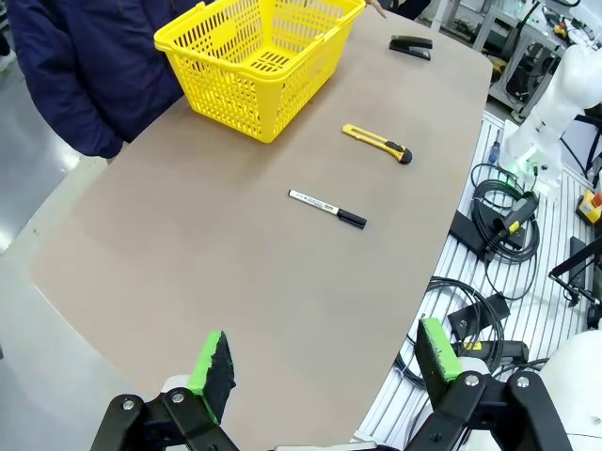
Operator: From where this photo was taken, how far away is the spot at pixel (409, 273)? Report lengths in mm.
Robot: 518
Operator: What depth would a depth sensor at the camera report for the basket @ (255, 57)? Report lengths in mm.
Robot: 725
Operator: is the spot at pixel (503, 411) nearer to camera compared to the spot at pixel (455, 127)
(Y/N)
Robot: Y
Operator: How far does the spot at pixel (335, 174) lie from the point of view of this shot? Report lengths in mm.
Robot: 594
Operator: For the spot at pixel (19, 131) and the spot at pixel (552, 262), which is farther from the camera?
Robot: spot at pixel (19, 131)
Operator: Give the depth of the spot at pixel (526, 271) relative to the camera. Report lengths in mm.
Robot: 695
